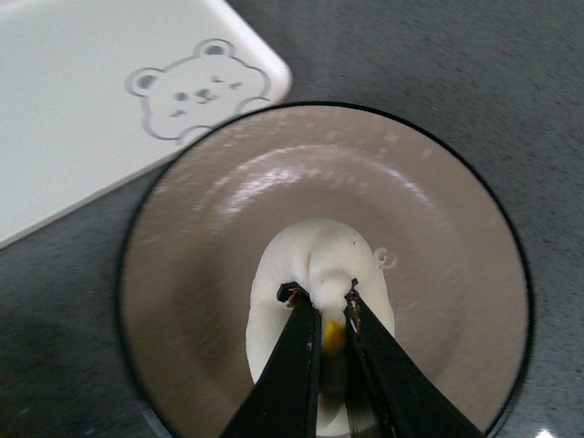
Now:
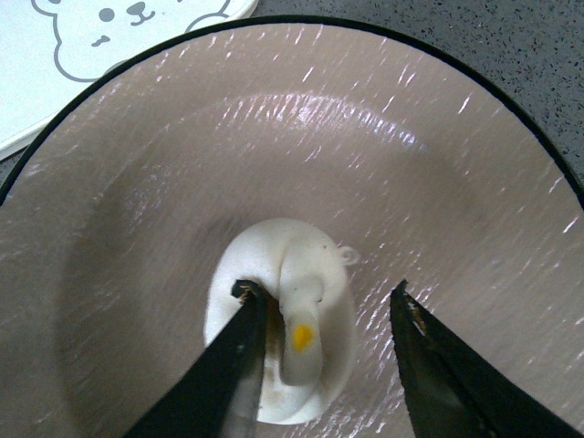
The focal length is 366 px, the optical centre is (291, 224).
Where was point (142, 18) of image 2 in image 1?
[206, 99]
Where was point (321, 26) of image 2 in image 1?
[337, 108]
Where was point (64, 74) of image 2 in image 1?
[152, 134]
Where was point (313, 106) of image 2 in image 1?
[334, 154]
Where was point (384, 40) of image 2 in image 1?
[379, 116]
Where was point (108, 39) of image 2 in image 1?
[183, 112]
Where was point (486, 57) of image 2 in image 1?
[441, 129]
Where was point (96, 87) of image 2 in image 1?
[202, 139]
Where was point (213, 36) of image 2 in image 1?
[275, 112]
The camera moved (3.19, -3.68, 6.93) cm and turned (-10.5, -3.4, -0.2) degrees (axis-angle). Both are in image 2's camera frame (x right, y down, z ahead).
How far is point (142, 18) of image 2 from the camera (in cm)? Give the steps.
Match in image 1: (206, 99)
Lens distortion: small
With the camera's turn undone = (206, 99) rotated by (10.5, 3.4, 0.2) degrees = (223, 20)
Parallax in x = 223 − 142 = 81 px
Pixels from centre = 223 − 291 = -68 px
Depth = (focal length × move right − pixels from centre × move ahead) / parallax = (366 × 3.19 − (-68) × 6.93) / 81 = (1167.54 − (-471.24)) / 81 = 1638.78 / 81 = 20.2 cm
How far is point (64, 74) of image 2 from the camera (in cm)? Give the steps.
Match in image 1: (152, 134)
Lens distortion: small
With the camera's turn undone = (152, 134) rotated by (10.5, 3.4, 0.2) degrees = (169, 61)
Parallax in x = 169 − 64 = 105 px
Pixels from centre = 169 − 291 = -122 px
Depth = (focal length × move right − pixels from centre × move ahead) / parallax = (366 × 3.19 − (-122) × 6.93) / 105 = (1167.54 − (-845.46)) / 105 = 2013 / 105 = 19.2 cm
